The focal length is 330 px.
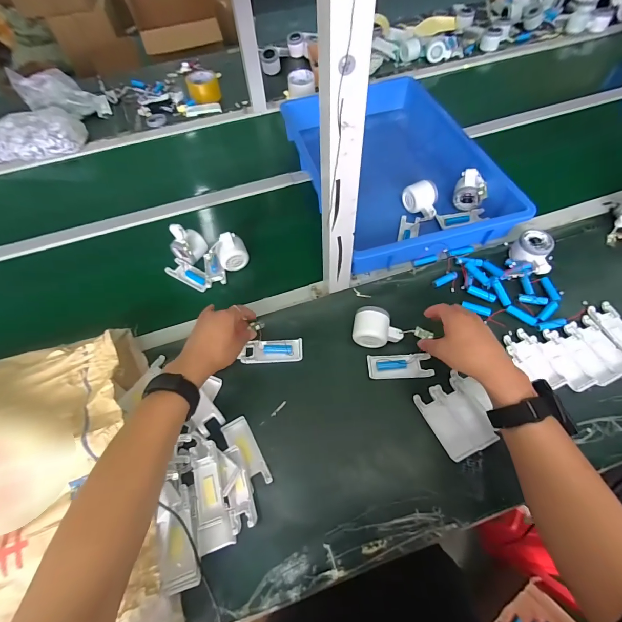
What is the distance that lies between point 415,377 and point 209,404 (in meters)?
0.338

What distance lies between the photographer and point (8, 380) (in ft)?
1.587

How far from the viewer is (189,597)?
0.413 metres

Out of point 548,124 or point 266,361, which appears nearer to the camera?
point 266,361

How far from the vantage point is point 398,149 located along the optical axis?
0.936m

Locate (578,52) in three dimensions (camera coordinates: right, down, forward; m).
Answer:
(1.044, -1.009, 1.270)

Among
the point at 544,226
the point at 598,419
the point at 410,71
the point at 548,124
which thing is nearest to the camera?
the point at 598,419

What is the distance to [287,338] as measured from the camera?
1.900 ft

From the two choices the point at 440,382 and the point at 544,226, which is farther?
the point at 544,226

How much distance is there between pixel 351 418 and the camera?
1.668 feet

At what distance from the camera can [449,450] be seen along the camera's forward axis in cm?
47.7

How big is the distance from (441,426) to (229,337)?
0.345 meters

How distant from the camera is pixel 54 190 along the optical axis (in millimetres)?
1232

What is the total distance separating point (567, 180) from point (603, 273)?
99.4cm

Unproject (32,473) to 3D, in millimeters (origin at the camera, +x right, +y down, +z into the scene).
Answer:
(-389, 227, 454)

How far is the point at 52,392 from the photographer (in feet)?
1.564

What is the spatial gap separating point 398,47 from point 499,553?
1706 mm

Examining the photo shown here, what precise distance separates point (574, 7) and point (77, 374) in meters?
2.124

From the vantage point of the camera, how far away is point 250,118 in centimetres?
105.0

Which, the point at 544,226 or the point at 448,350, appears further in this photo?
the point at 544,226

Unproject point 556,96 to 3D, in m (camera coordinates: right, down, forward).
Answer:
(1.069, -0.937, 1.419)

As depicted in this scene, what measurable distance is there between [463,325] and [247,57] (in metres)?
0.931

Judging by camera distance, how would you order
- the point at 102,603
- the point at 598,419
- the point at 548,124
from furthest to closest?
the point at 548,124, the point at 598,419, the point at 102,603
